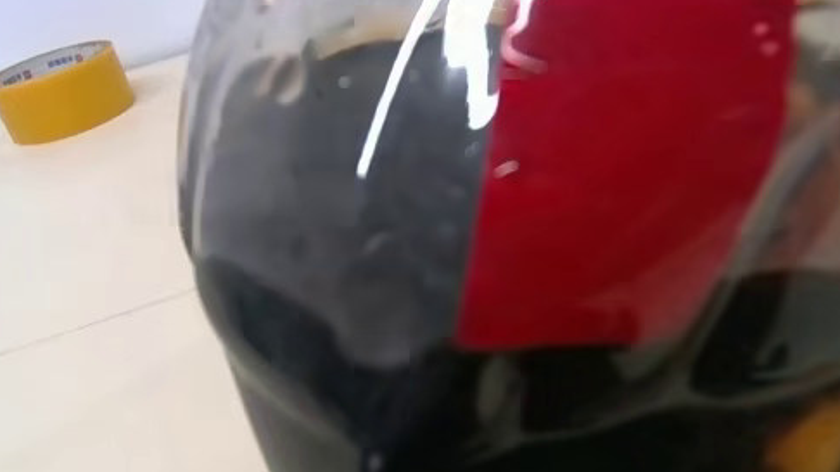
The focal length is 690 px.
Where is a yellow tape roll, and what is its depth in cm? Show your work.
Location: (73, 89)
Edge pixels: (1, 117), (121, 69)
Span in pixels = sqrt((121 - 1)^2 + (117 - 69)^2) = 129 px
True span ≈ 7.9 cm
Distance from the camera = focal length * true span / span in pixels = 690 * 7.9 / 129 = 42.3 cm
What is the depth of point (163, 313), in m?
0.239
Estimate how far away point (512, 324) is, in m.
0.094
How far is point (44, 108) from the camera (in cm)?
41.7
